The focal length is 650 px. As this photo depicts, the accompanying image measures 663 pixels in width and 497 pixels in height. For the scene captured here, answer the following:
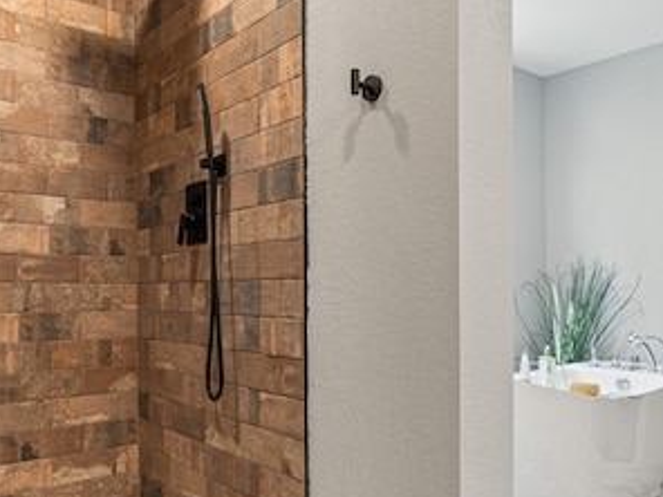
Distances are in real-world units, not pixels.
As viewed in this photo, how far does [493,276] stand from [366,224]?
330mm

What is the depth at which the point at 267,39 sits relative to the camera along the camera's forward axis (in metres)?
1.93

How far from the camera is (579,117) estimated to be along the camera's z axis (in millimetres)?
4537

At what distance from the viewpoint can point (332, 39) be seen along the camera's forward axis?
1.69 metres

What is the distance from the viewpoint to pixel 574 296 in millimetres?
4189

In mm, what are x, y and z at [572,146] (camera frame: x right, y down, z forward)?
(1668, -695, 4556)

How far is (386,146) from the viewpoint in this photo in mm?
1528

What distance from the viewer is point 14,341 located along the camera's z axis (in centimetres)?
234

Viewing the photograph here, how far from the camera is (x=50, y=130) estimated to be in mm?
2474

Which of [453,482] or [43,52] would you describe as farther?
[43,52]

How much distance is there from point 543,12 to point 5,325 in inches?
124

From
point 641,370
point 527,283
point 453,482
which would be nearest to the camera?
point 453,482

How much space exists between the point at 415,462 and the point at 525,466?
1603 mm

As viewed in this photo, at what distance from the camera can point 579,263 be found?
14.6 feet

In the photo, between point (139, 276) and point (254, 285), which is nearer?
point (254, 285)

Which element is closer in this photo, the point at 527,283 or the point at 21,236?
the point at 21,236

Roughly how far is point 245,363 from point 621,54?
3.56 metres

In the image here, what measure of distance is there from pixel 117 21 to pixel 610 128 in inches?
125

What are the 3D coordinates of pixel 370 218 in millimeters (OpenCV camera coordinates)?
(93, -68, 1552)

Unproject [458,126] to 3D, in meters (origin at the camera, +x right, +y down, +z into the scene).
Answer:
(0.26, -0.25, 1.36)

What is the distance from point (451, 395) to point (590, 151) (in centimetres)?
358

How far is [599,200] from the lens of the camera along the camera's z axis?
14.4 feet

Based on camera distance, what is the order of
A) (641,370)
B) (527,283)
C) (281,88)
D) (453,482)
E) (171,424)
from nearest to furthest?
(453,482) → (281,88) → (171,424) → (641,370) → (527,283)
